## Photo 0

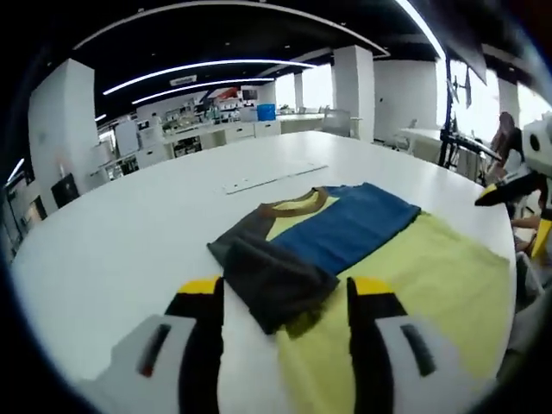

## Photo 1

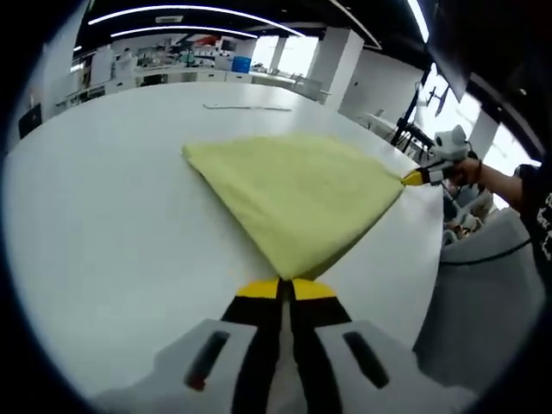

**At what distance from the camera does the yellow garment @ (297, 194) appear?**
20.6 cm

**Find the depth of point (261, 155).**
25.3 cm

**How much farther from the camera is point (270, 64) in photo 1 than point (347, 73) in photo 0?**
169.5 cm

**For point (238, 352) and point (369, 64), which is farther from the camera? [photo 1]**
Point (369, 64)

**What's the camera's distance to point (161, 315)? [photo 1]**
8.4 cm

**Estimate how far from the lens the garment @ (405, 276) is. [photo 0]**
17.1 cm

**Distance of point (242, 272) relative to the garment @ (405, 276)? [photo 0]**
19.0 cm

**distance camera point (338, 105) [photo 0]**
412.8 cm

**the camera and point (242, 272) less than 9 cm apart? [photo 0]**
No

